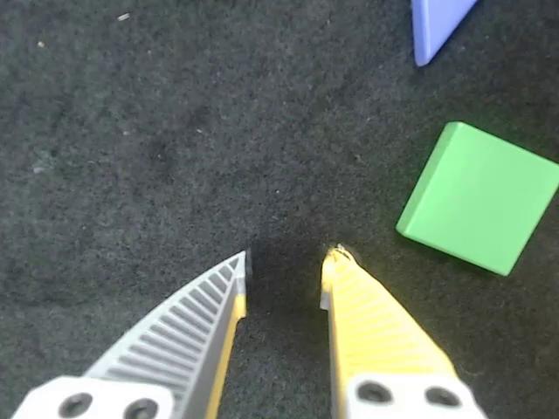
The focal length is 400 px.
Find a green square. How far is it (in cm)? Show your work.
Pixel: (481, 196)
Edge pixels: (421, 173), (536, 224)
Size in pixels = √((536 − 421)² + (224 − 173)²) = 126 px
True size ≈ 3.9 cm
Depth = focal length × true size ÷ size in pixels = 400 × 3.9 ÷ 126 = 12.4 cm
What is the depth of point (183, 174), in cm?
13.9
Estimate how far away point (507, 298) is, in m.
0.14
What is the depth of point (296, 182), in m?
0.14
